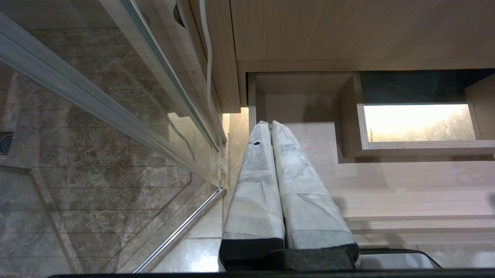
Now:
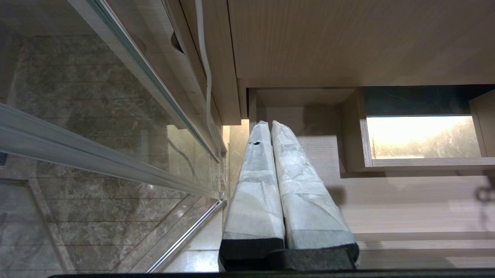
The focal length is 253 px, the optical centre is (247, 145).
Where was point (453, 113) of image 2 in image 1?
[449, 101]
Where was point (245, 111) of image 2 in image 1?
[245, 98]
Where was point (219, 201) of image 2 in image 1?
[219, 190]
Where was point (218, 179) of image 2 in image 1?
[218, 168]
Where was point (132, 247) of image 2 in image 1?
[133, 235]
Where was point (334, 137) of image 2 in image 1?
[332, 124]
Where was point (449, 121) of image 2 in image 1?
[445, 108]
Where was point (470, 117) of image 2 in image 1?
[466, 106]
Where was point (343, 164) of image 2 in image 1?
[341, 149]
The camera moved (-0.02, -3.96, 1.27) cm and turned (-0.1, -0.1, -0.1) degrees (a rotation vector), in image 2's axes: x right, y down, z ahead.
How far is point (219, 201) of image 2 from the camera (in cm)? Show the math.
In image 1: (219, 190)
Lens distortion: small
Corrected for the turn = (219, 190) rotated by (0.1, 0.1, 0.1) degrees = (219, 189)
Shift in y = 189 - 201 = -12 px
Pixels from centre = 189 - 145 = 44 px
Depth = (focal length * move down - pixels from centre * move ahead) / shift = (253 * (-3.96) - 44 * 1.27) / (-12) = (-1001.88 - 55.88) / (-12) = -1057.76 / (-12) = 88.1 cm
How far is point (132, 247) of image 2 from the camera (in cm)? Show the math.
In image 1: (133, 235)
Lens distortion: small
Corrected for the turn = (133, 235) rotated by (0.1, 0.1, 0.1) degrees = (133, 234)
Shift in y = 234 - 247 = -13 px
Pixels from centre = 234 - 145 = 89 px
Depth = (focal length * move down - pixels from centre * move ahead) / shift = (253 * (-3.96) - 89 * 1.27) / (-13) = (-1001.88 - 113.03) / (-13) = -1114.91 / (-13) = 85.8 cm
